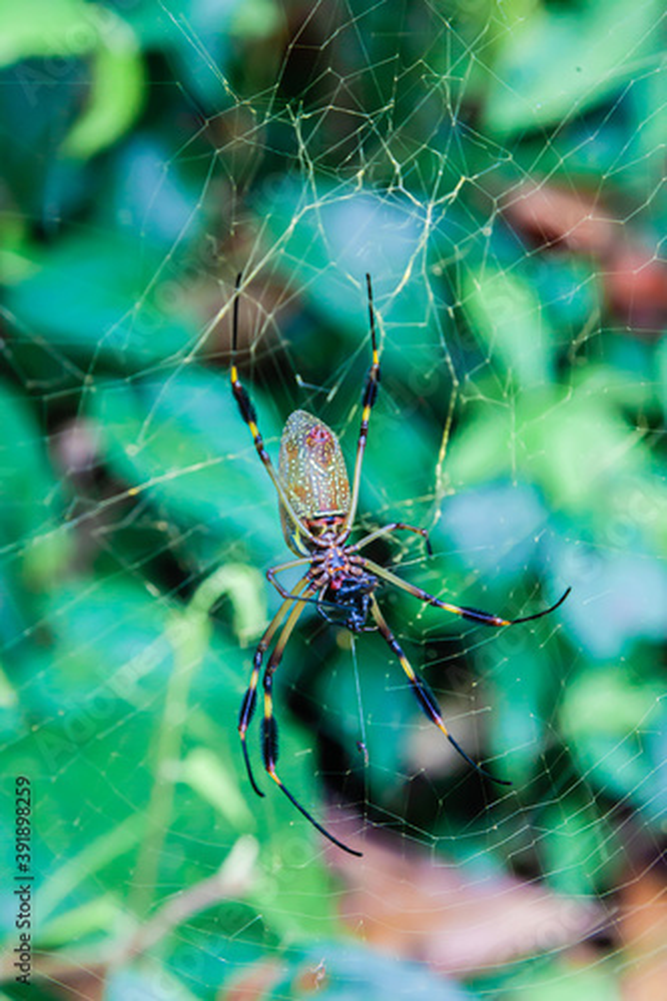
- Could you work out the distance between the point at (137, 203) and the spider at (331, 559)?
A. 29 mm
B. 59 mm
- B. 59 mm
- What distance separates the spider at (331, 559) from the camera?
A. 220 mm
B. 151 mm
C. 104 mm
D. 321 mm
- B. 151 mm
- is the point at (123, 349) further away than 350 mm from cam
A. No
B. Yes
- A. No
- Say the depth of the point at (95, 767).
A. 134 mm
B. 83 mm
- A. 134 mm
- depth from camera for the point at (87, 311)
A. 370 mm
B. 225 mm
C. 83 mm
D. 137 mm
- D. 137 mm
